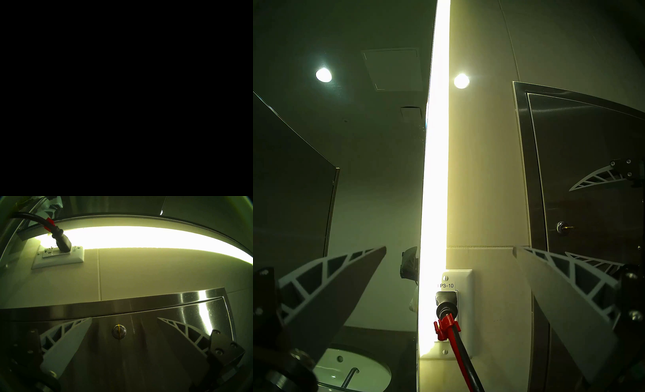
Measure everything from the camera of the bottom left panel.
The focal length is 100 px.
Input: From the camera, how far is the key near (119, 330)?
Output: About 14.7 cm.
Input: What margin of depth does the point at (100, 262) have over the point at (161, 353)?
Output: by 5.2 cm
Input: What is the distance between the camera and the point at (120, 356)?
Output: Around 13.5 cm.
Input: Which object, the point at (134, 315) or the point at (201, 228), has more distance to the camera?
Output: The point at (201, 228) is further away.
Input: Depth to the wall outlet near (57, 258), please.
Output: About 18.1 cm.
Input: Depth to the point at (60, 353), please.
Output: Roughly 6.1 cm from the viewpoint.
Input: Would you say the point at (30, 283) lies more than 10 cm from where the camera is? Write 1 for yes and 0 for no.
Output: 1
